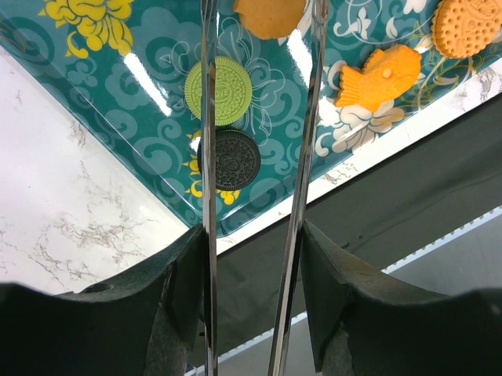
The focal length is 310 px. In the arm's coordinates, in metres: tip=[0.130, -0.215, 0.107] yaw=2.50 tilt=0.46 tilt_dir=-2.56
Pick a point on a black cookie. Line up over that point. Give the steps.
Black cookie: at (238, 153)
Spot straight below the gripper: (234, 166)
Error right in the image ≈ 0.003 m
Error up in the image ≈ 0.010 m
Image right, in the arm's axes = (cos(yaw), sin(yaw)) = (cos(2.50), sin(2.50)) = (-0.801, 0.598)
Image up, in the arm's axes = (-sin(yaw), cos(yaw)) = (-0.598, -0.801)
Move = error right * image right + error up * image up = 0.003 * (-0.801, 0.598) + 0.010 * (-0.598, -0.801) = (-0.008, -0.006) m
Target = tip + move = (0.130, -0.215) + (-0.008, -0.006) = (0.122, -0.221) m
Length of the move = sqrt((-0.008)^2 + (-0.006)^2) = 0.010 m
Already lined up (within 0.02 m)? 0.010 < 0.02, so yes
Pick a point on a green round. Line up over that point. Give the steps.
Green round: at (234, 88)
Spot straight below the gripper: (234, 166)
Error right in the image ≈ 0.002 m
Error up in the image ≈ 0.054 m
Image right, in the arm's axes = (cos(yaw), sin(yaw)) = (cos(2.50), sin(2.50)) = (-0.801, 0.598)
Image up, in the arm's axes = (-sin(yaw), cos(yaw)) = (-0.598, -0.801)
Move = error right * image right + error up * image up = 0.002 * (-0.801, 0.598) + 0.054 * (-0.598, -0.801) = (-0.034, -0.042) m
Target = tip + move = (0.130, -0.215) + (-0.034, -0.042) = (0.096, -0.257) m
Length of the move = sqrt((-0.034)^2 + (-0.042)^2) = 0.054 m
Already lined up (within 0.02 m)? 0.054 >= 0.02, so no
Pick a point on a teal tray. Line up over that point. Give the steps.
Teal tray: at (114, 59)
Spot straight below the gripper: (234, 166)
Error right in the image ≈ -0.071 m
Error up in the image ≈ 0.073 m
Image right, in the arm's axes = (cos(yaw), sin(yaw)) = (cos(2.50), sin(2.50)) = (-0.801, 0.598)
Image up, in the arm's axes = (-sin(yaw), cos(yaw)) = (-0.598, -0.801)
Move = error right * image right + error up * image up = -0.071 * (-0.801, 0.598) + 0.073 * (-0.598, -0.801) = (0.013, -0.101) m
Target = tip + move = (0.130, -0.215) + (0.013, -0.101) = (0.143, -0.316) m
Length of the move = sqrt(0.013^2 + (-0.101)^2) = 0.102 m
Already lined up (within 0.02 m)? 0.102 >= 0.02, so no
